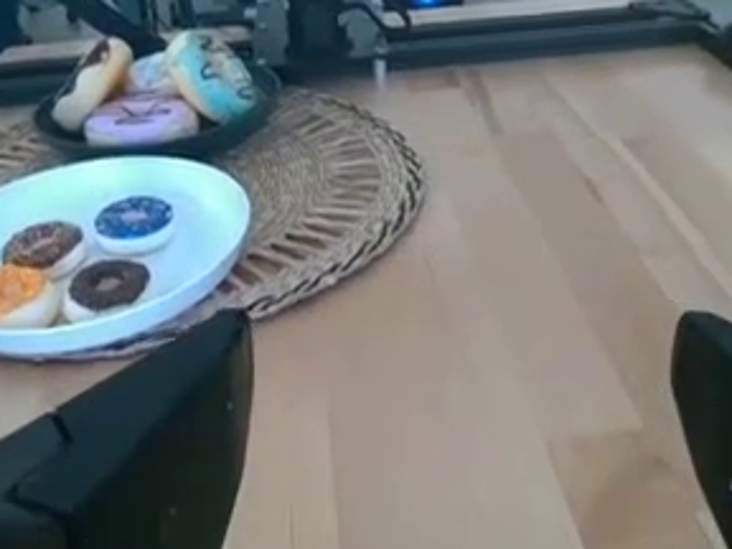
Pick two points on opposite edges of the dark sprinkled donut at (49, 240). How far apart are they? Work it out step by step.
Real span ≈ 4.4 cm
Opposite edges: (6, 245), (77, 245)
Span in pixels = 77 − 6 = 71 px
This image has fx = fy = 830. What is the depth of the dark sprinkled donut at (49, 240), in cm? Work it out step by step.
Depth = focal length × real span / span in pixels = 830 × 4.4 / 71 = 51.4 cm
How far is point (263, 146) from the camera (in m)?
0.641
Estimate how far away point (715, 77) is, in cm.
72.7
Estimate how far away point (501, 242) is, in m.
0.512
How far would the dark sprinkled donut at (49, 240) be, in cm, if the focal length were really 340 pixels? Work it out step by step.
Depth = focal length × real span / span in pixels = 340 × 4.4 / 71 = 21.1 cm
